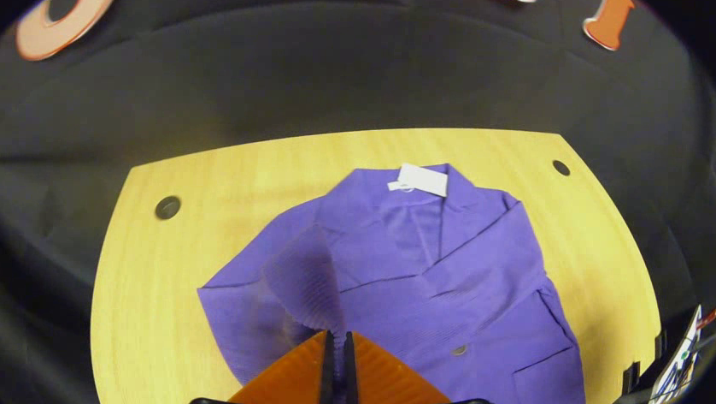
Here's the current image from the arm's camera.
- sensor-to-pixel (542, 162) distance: 60.8 cm
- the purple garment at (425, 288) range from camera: 36.2 cm
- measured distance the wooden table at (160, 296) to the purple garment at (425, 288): 41.4 cm
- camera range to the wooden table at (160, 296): 32.5 cm
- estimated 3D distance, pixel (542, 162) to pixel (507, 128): 14.7 cm
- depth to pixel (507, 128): 67.5 cm
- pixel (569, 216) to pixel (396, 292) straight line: 46.2 cm
